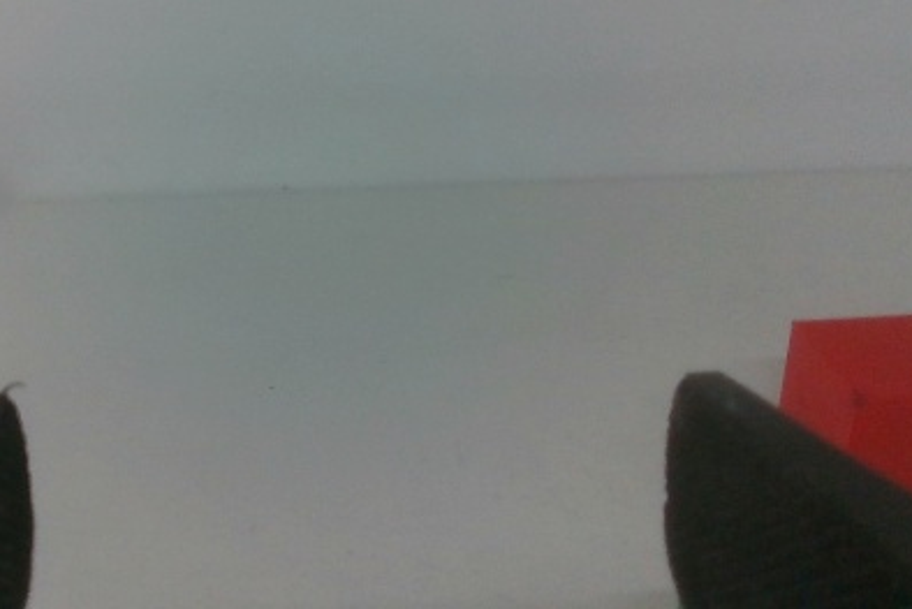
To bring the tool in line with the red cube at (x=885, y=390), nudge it right.
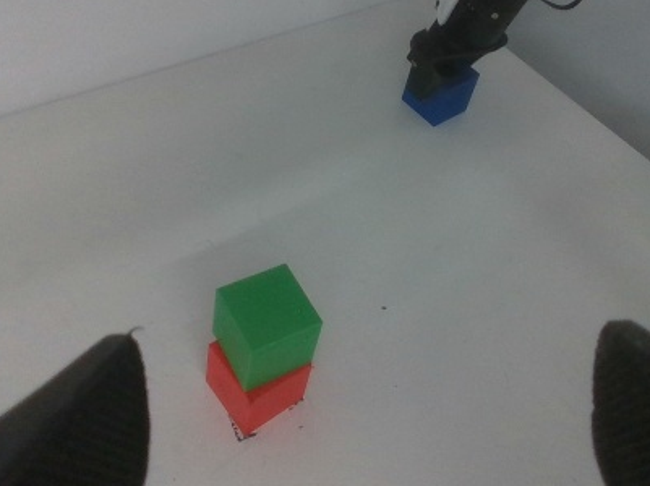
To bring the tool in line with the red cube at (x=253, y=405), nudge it left.
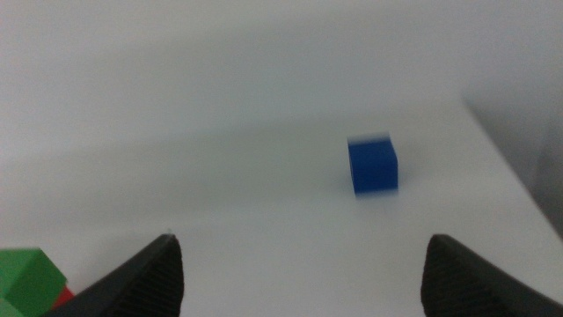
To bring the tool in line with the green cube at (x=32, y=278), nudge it left.
